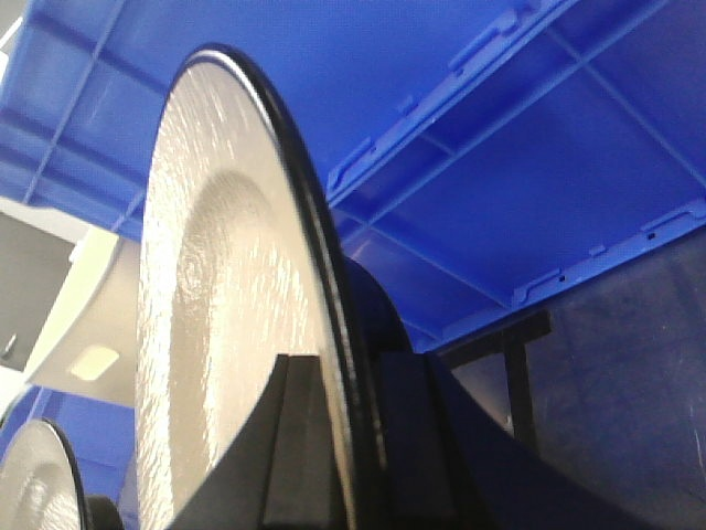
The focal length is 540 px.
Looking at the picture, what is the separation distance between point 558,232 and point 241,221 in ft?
0.644

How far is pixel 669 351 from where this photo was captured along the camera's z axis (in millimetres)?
280

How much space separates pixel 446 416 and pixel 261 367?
105 millimetres

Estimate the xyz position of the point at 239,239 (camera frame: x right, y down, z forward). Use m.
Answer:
(-0.039, -0.003, 0.193)

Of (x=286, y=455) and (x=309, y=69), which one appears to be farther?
(x=309, y=69)

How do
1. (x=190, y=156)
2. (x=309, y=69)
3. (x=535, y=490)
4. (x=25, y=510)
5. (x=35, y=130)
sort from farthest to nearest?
1. (x=25, y=510)
2. (x=35, y=130)
3. (x=309, y=69)
4. (x=190, y=156)
5. (x=535, y=490)

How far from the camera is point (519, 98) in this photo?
242mm

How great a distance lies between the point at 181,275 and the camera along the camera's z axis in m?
0.231

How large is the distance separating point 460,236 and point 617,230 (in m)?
0.085

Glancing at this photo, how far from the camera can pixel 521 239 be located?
315 millimetres

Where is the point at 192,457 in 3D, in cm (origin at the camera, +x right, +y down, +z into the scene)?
(-6.3, 8.3, 21.9)

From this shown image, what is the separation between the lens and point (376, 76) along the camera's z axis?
9.87 inches

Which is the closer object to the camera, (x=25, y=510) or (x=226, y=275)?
(x=226, y=275)

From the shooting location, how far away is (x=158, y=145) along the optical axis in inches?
8.96

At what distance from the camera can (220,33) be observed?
0.831 ft

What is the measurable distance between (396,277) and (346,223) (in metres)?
0.059

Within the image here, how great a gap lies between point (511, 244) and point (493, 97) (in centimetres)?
10.5

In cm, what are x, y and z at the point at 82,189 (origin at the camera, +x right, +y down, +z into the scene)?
(-16.3, -3.6, 33.3)

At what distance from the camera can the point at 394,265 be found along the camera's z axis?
0.338m

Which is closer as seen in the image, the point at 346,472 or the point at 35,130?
the point at 346,472

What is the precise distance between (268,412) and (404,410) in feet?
0.076

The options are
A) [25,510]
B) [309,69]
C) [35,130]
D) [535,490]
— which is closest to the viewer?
[535,490]

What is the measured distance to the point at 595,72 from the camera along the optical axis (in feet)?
0.744
